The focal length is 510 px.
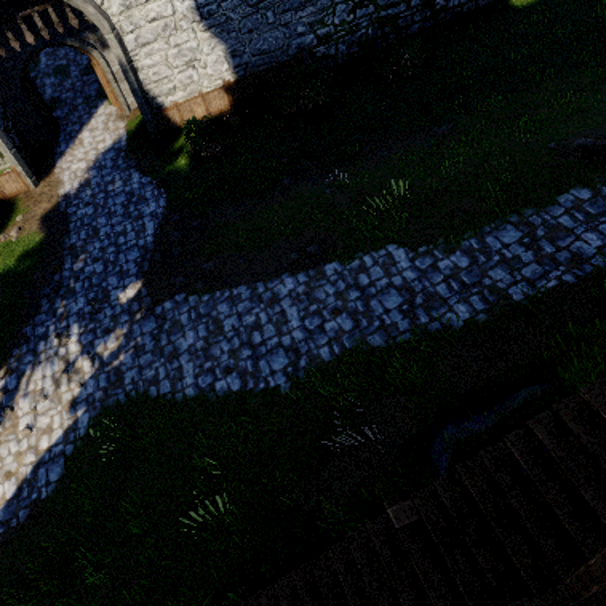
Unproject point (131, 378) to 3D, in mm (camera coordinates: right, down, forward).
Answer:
(-4264, 1809, 12616)

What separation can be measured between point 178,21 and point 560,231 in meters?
12.7

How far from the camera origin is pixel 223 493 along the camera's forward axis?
10602 millimetres

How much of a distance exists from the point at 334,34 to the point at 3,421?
16487 mm

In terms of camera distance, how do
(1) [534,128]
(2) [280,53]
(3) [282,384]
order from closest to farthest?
(3) [282,384] < (1) [534,128] < (2) [280,53]

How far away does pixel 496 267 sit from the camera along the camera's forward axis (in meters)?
11.2

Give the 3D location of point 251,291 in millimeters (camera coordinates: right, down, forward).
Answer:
(-1341, -329, 12940)

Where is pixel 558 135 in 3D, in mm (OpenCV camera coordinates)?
(6215, -4202, 12985)

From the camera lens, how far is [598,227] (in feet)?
35.5

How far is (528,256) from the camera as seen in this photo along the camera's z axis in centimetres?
1104

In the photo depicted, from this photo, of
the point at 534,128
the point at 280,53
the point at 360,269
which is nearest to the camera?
the point at 360,269

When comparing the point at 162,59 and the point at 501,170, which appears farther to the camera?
the point at 162,59

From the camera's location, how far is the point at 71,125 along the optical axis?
19.6 m

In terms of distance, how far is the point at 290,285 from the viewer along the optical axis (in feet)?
41.5

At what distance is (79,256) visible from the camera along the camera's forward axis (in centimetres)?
1525

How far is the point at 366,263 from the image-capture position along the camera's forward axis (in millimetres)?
12279

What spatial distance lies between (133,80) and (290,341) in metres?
10.8

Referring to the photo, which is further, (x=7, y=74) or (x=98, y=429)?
(x=7, y=74)

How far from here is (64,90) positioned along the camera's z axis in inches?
829

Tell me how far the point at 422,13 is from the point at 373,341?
47.3 ft

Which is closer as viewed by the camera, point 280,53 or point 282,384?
point 282,384

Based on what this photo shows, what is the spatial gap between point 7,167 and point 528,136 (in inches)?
654

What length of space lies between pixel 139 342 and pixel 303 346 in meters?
4.45
